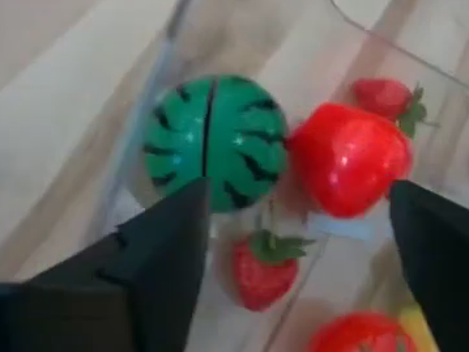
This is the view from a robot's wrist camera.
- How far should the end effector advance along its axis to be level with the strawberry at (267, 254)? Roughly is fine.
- 7 centimeters forward.
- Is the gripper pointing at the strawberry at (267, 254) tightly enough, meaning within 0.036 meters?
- no
